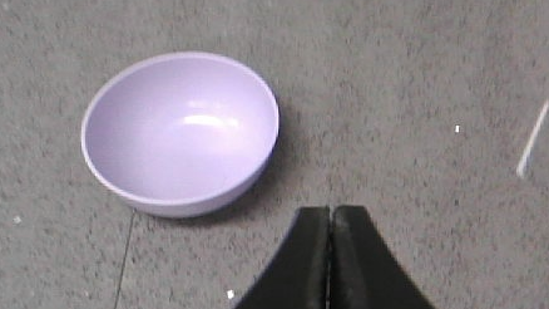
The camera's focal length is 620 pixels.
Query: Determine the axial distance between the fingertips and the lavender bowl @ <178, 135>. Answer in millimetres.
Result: 338 mm or so.
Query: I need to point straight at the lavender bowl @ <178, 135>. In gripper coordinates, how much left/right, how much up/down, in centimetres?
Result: Go 11.5 cm left and 13.0 cm down.
